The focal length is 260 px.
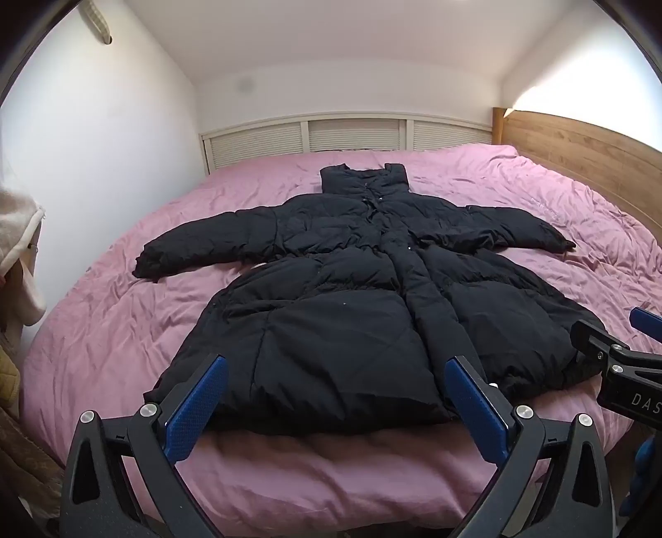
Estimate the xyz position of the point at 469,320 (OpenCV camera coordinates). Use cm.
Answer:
(14.2, 4.0, 24.3)

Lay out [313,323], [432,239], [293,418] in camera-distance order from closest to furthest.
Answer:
[293,418] < [313,323] < [432,239]

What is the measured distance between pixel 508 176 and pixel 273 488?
4.469 ft

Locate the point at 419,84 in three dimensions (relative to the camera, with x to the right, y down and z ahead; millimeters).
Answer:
(587, -1373, 1314)

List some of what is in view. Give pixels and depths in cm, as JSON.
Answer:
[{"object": "long black puffer coat", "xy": [352, 298], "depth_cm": 28.2}, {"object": "pink duvet", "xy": [124, 331], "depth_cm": 33.7}]

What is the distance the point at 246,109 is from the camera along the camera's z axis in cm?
141.4

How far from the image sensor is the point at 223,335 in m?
0.282

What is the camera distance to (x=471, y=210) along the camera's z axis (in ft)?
2.007

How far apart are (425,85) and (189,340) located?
195.3 centimetres

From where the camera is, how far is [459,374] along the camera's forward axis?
9.1 cm

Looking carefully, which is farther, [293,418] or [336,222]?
[336,222]

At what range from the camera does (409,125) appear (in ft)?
4.959

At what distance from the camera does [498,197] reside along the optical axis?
79.7 centimetres

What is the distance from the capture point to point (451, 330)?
0.748 ft

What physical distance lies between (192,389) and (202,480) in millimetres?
178

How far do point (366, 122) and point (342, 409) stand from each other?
183.2cm

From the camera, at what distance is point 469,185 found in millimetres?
924
